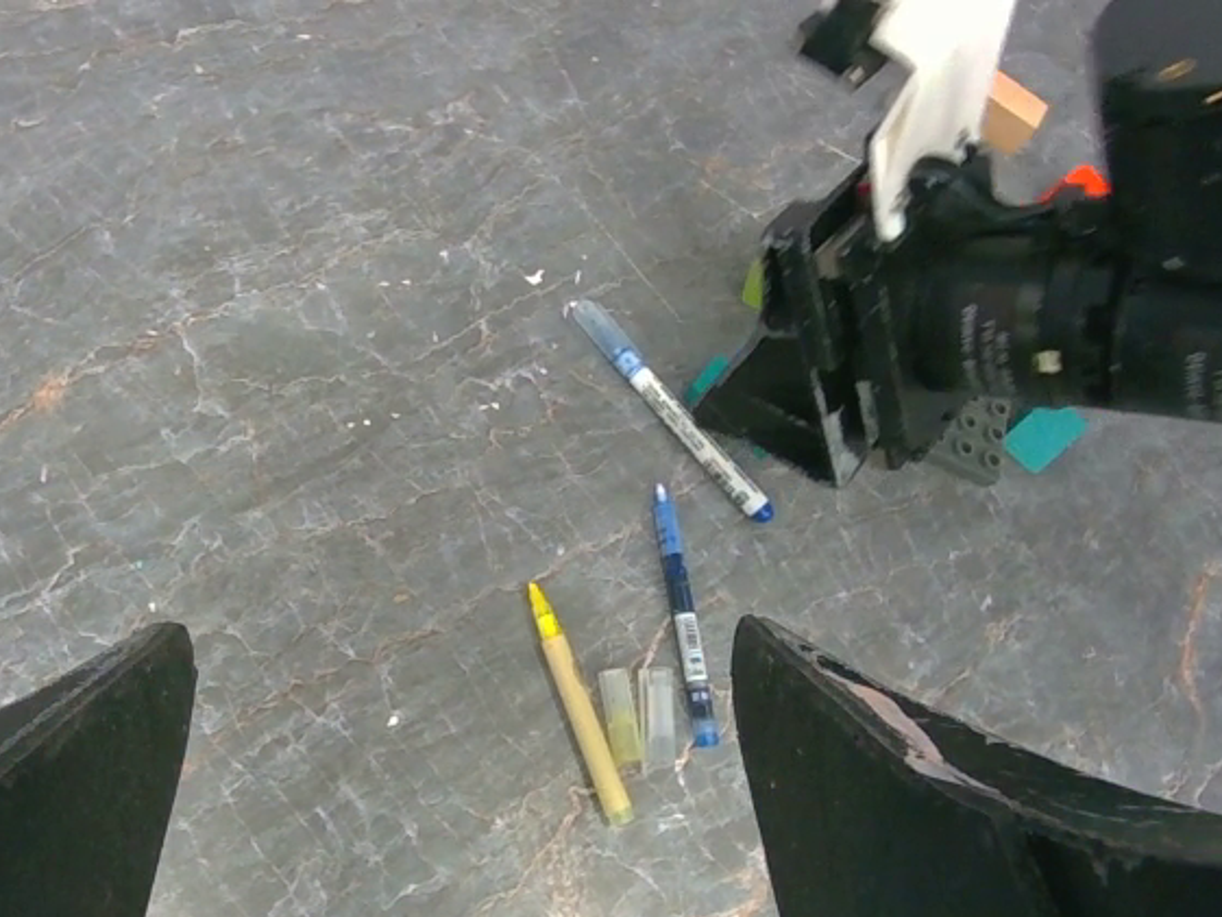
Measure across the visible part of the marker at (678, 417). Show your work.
Actual size ≈ 14.1 cm
Opposite edges: (576, 300), (768, 520)
Size in pixels = √((768 − 576)² + (520 − 300)²) = 292 px
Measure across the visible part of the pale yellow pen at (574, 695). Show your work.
Actual size ≈ 10.4 cm
Opposite edges: (531, 582), (622, 822)
Size in pixels = √((622 − 531)² + (822 − 582)²) = 257 px
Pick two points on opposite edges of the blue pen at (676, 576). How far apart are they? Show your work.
Actual size ≈ 11.8 cm
Opposite edges: (659, 484), (709, 745)
Size in pixels = √((709 − 659)² + (745 − 484)²) = 266 px
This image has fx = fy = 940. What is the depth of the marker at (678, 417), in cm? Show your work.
Depth = focal length × actual size ÷ size in pixels = 940 × 14.1 ÷ 292 = 45.4 cm
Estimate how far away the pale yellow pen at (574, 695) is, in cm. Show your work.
Depth = focal length × actual size ÷ size in pixels = 940 × 10.4 ÷ 257 = 38.0 cm
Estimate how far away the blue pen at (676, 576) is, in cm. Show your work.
Depth = focal length × actual size ÷ size in pixels = 940 × 11.8 ÷ 266 = 41.7 cm
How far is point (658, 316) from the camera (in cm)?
47.3
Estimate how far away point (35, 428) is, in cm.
38.9
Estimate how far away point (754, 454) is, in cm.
45.7
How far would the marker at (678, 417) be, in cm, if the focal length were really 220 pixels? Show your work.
Depth = focal length × actual size ÷ size in pixels = 220 × 14.1 ÷ 292 = 10.6 cm
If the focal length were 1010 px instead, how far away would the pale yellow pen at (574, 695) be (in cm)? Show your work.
Depth = focal length × actual size ÷ size in pixels = 1010 × 10.4 ÷ 257 = 40.9 cm
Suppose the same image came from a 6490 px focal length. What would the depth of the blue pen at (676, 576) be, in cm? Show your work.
Depth = focal length × actual size ÷ size in pixels = 6490 × 11.8 ÷ 266 = 287.9 cm
